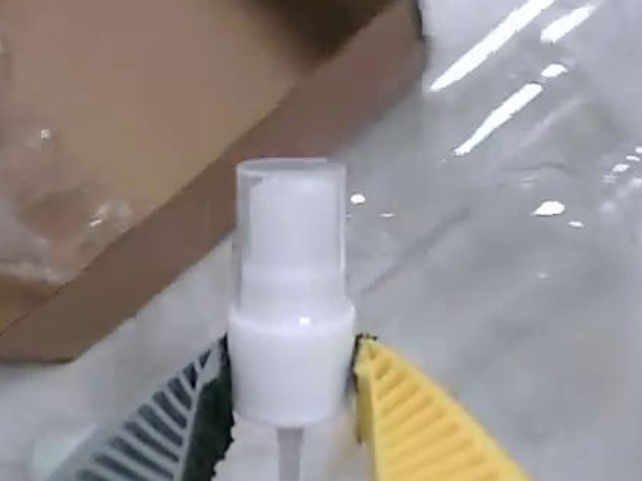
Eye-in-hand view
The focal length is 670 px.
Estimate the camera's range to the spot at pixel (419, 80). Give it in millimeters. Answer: 213mm
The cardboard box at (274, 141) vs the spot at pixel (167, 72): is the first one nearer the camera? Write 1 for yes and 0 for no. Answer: 1
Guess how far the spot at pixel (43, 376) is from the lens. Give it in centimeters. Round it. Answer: 21cm
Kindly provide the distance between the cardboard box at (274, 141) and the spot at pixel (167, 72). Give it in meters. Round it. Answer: 0.07m
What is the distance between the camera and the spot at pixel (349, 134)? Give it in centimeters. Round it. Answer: 21cm
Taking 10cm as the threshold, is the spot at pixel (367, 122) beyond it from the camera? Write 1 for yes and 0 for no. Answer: 1
